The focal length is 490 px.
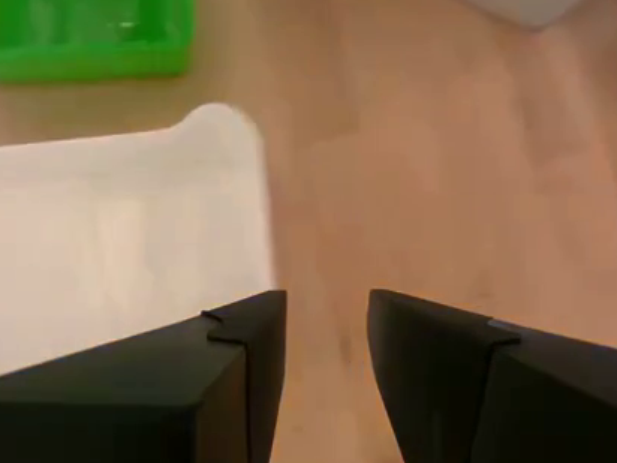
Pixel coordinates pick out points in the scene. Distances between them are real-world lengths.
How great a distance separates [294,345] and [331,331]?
0.023 meters

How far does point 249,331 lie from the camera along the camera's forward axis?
0.219ft

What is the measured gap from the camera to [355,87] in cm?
29.9

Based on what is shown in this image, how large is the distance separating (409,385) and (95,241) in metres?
0.246

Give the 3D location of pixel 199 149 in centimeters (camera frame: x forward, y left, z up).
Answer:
(28.9, 6.6, 5.0)

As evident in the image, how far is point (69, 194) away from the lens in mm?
283

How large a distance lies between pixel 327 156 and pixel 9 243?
0.647 feet

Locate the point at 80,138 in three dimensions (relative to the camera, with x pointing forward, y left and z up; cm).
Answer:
(28.8, 14.0, 5.7)

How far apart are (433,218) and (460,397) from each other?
23.1 cm

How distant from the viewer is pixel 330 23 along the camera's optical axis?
303 millimetres

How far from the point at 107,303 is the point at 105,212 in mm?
54

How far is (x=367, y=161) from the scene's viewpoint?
293 millimetres

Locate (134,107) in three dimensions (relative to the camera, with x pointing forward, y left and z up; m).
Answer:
(0.291, 0.107, 0.076)

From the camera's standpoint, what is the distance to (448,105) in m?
0.303

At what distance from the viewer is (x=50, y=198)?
283 millimetres

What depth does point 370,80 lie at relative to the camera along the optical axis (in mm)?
301

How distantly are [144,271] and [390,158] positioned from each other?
0.527ft

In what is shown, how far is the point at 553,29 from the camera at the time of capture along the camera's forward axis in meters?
0.310
